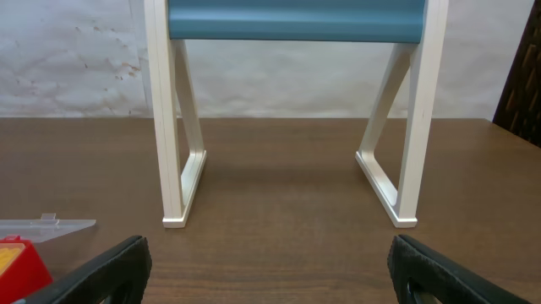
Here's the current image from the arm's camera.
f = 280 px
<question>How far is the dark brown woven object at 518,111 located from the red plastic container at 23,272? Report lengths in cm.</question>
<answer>Approx. 89.7 centimeters.</answer>
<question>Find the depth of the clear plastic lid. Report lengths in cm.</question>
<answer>Approx. 32.2 centimeters.</answer>
